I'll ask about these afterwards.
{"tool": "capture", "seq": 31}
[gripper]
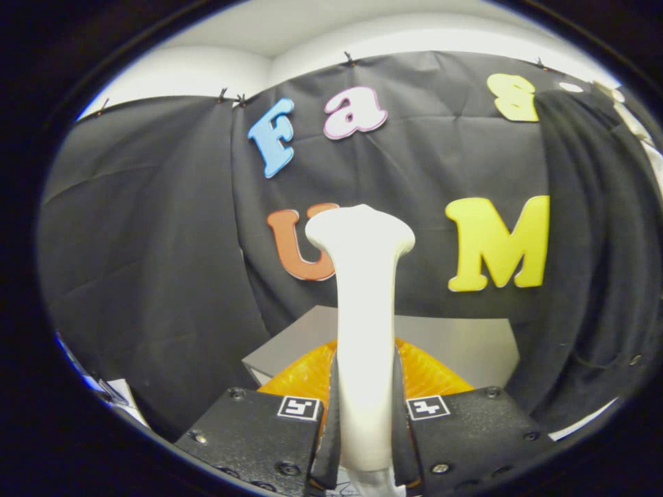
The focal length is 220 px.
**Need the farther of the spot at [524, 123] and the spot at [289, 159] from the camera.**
The spot at [289, 159]

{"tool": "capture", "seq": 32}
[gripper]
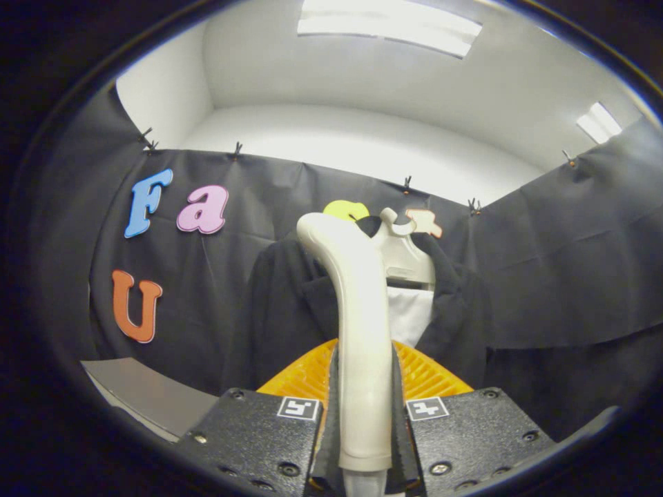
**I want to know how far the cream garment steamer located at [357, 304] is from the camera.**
Around 12.3 centimetres

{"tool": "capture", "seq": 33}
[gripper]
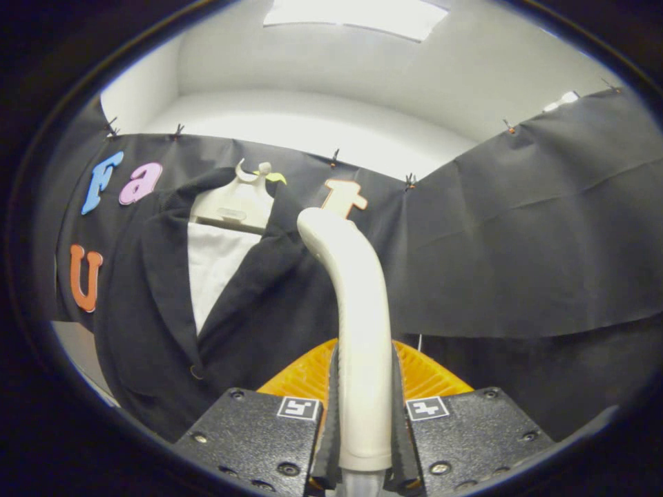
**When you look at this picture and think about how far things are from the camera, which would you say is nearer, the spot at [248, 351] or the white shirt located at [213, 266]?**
The spot at [248, 351]

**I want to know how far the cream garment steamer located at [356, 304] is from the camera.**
Around 12.2 centimetres

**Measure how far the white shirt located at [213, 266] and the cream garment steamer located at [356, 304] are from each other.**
Around 21.5 centimetres

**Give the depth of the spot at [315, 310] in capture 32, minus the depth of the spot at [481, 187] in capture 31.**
-22.9 centimetres

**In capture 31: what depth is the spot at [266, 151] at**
Around 74.8 centimetres

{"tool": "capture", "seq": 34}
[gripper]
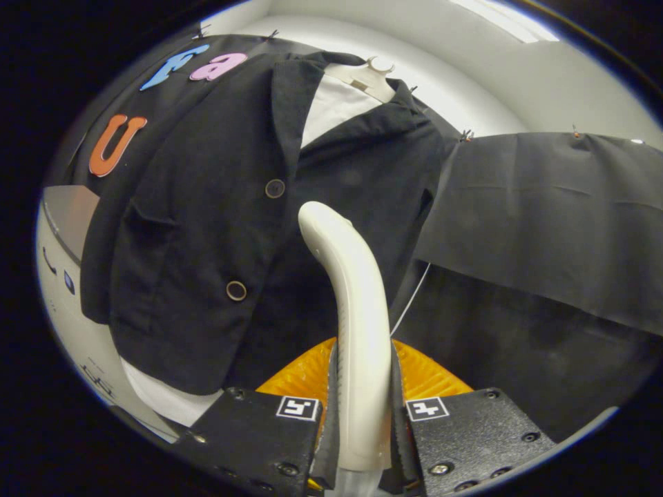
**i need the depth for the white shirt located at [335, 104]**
Around 24.1 centimetres

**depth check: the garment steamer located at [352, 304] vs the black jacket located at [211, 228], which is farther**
The black jacket

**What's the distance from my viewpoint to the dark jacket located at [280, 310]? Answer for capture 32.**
Around 24.6 centimetres

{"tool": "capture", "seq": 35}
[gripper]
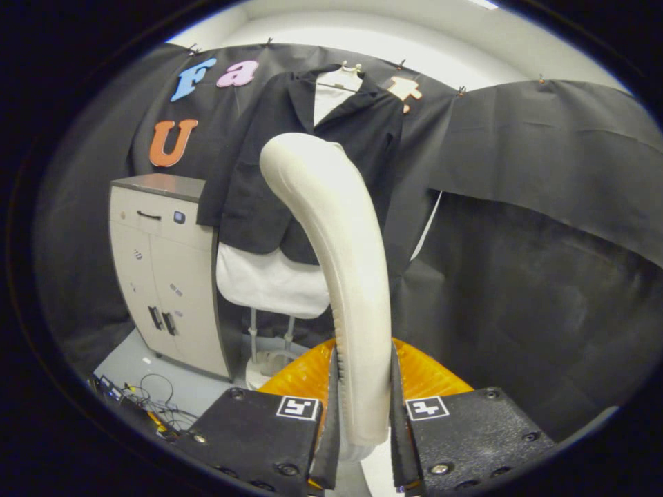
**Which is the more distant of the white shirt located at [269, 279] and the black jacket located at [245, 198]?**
The white shirt

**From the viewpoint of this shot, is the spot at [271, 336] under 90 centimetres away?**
No

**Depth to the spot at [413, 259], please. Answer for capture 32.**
Around 32.6 centimetres

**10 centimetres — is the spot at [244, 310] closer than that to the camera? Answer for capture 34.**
No

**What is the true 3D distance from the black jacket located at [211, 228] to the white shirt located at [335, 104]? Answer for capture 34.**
Around 23.6 centimetres

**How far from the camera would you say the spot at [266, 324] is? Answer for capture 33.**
Around 23.9 centimetres

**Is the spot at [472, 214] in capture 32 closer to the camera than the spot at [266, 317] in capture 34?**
No

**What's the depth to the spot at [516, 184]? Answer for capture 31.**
Around 42.0 centimetres

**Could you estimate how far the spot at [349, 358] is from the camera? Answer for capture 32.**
Around 10.2 centimetres

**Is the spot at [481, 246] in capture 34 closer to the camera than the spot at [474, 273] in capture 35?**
Yes

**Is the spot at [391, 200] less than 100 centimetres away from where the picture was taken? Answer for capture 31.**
Yes

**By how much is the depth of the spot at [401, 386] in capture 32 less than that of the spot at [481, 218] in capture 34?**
54.6 centimetres

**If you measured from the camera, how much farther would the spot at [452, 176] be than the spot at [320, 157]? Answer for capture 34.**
Around 60.7 centimetres

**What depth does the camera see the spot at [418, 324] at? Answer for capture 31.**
Around 46.7 centimetres

